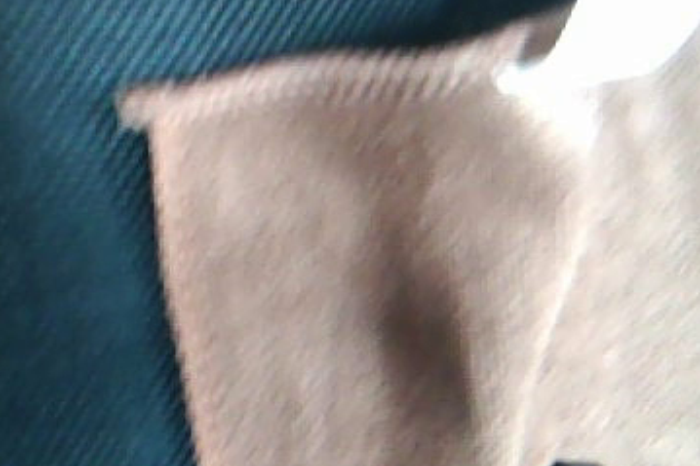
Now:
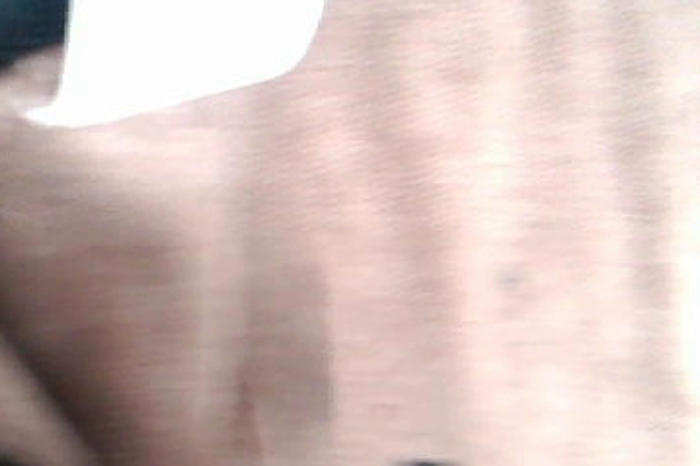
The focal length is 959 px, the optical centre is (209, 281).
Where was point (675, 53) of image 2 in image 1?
out of view
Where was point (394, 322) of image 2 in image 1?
[676, 270]
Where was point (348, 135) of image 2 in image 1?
[657, 108]
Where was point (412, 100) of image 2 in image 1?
out of view
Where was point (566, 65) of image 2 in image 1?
out of view
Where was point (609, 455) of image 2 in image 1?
out of view
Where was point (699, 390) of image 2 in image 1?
out of view
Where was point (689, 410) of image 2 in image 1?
out of view
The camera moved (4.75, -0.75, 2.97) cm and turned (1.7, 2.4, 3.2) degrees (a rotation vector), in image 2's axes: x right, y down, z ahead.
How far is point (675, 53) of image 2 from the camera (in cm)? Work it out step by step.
Same point in image 1: out of view, so can't triangulate
Depth ≈ 17.2 cm
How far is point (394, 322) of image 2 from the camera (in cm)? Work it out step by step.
Same point in image 1: (676, 270)
Lens distortion: small
Without the rotation = (676, 270) rotated by (-1.7, -2.4, -3.2) degrees = (627, 274)
Parallax in x = 627 − 394 = 233 px
Pixels from centre = 627 − 209 = 418 px
Depth = (focal length × move right − pixels from centre × move ahead) ÷ parallax = (959 × 4.75 − 418 × 2.97) ÷ 233 = (4555.25 − 1241.46) ÷ 233 = 3313.79 ÷ 233 = 14.2 cm
